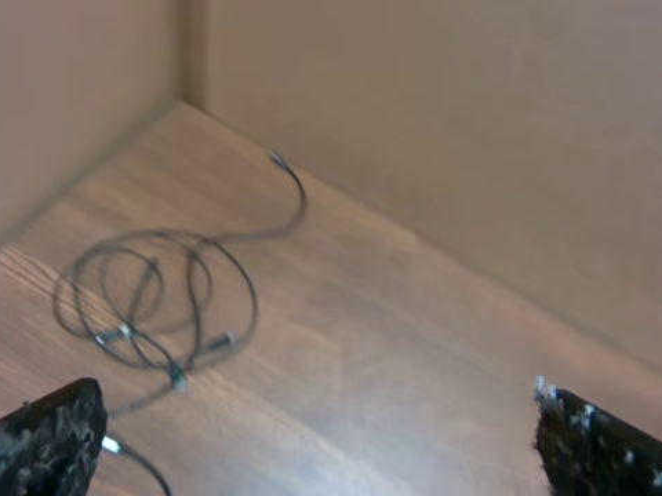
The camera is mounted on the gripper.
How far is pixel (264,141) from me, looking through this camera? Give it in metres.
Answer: 0.793 metres
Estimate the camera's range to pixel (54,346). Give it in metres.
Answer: 0.552 metres
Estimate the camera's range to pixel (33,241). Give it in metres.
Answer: 0.614 metres
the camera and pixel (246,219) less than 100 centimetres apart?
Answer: yes
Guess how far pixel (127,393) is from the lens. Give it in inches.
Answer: 21.5 inches
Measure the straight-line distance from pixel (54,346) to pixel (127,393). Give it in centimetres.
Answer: 11.0 centimetres
